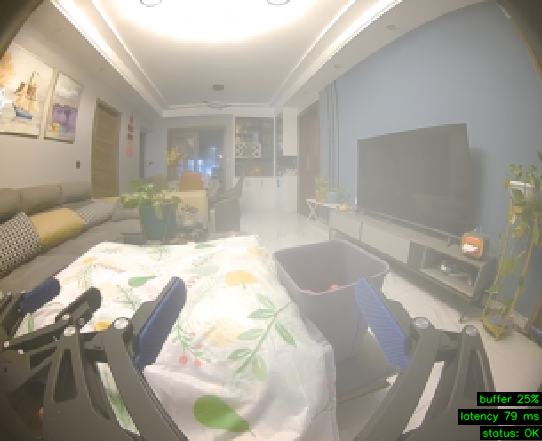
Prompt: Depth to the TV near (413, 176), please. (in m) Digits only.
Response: 1.47

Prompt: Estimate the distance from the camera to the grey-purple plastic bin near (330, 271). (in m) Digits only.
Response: 0.60

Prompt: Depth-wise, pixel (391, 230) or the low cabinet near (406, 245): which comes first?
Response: low cabinet near (406, 245)

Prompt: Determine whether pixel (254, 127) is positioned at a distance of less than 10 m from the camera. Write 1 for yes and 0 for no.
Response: 1

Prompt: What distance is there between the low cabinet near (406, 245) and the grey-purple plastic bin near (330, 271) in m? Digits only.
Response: 1.11

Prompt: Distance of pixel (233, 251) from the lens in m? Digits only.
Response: 0.61

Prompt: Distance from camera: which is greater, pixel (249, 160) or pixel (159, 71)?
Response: pixel (249, 160)

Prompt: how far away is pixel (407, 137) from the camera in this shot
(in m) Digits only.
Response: 1.46

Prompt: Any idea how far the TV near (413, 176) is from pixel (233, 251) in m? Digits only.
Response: 1.68

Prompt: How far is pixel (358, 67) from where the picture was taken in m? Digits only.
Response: 2.02

